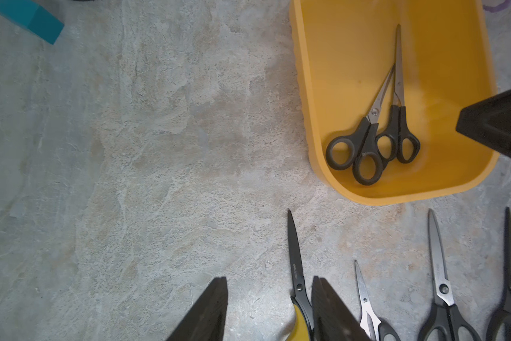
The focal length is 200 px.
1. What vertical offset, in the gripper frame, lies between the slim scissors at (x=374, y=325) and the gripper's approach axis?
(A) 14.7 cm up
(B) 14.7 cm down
(B) 14.7 cm down
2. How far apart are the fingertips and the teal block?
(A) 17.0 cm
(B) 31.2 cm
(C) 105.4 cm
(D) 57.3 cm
(B) 31.2 cm
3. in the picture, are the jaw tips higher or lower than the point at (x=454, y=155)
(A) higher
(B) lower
(B) lower
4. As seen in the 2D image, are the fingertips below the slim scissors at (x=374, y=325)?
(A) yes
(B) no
(B) no
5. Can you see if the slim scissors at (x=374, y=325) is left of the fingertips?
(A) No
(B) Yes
(A) No
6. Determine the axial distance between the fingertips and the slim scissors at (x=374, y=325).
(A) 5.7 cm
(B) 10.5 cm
(A) 5.7 cm
